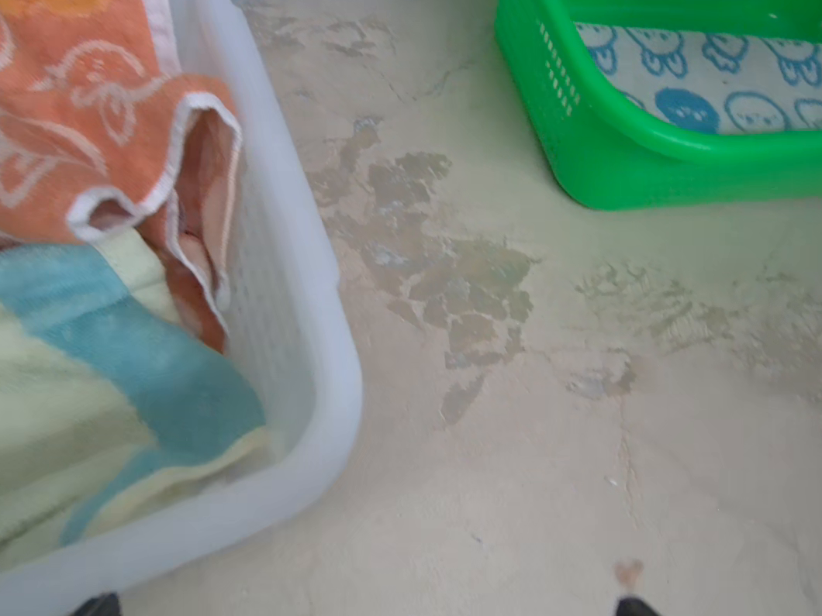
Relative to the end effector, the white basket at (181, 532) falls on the left.
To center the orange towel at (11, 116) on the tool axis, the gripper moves 14.2 centimetres to the left and 4.6 centimetres up.
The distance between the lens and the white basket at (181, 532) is 13.7 centimetres.
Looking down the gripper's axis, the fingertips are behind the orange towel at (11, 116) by 15.7 centimetres.
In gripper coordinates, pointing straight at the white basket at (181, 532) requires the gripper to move down.
